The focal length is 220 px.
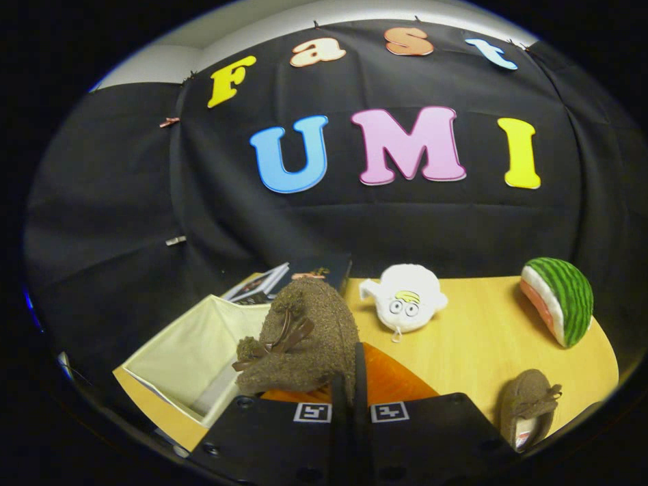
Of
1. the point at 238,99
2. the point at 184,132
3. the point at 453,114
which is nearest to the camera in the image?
the point at 453,114

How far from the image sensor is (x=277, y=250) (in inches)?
34.95

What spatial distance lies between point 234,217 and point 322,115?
575mm

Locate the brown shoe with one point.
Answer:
(305, 335)

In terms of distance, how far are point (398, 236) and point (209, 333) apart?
0.654 m

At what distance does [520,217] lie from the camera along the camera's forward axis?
563 mm

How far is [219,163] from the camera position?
2.797 feet

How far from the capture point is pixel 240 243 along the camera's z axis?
3.059 ft

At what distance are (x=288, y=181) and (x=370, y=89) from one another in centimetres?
49.8

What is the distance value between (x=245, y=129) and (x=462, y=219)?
3.028ft

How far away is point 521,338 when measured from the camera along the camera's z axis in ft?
0.916

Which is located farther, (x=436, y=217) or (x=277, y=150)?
(x=277, y=150)

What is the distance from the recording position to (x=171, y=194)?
89.1cm

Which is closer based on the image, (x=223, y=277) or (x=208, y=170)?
(x=208, y=170)

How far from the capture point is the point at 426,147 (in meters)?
0.613

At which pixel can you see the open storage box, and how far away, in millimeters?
(182,359), 290 millimeters

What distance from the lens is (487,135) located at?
1.695ft

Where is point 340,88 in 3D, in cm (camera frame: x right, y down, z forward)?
(3.6, -64.1, 62.2)

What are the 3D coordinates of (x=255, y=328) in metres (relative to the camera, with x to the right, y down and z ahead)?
(-0.127, 0.174, 0.365)
